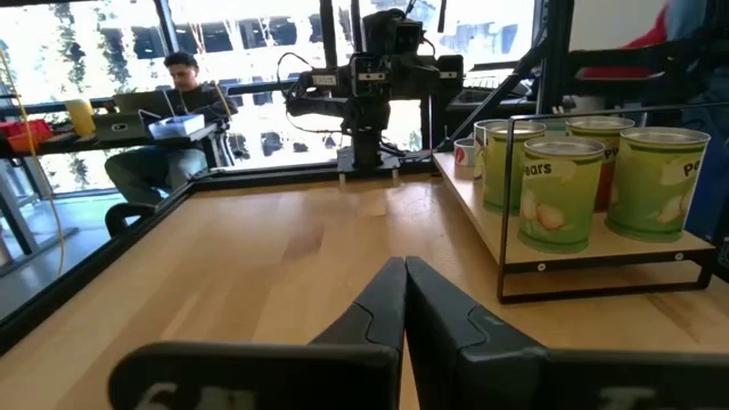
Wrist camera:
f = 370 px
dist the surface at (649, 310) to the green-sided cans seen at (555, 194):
14 cm.
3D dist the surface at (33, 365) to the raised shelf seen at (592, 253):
53 cm.
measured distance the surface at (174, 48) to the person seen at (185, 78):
78 cm.
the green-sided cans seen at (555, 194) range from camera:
33 cm.
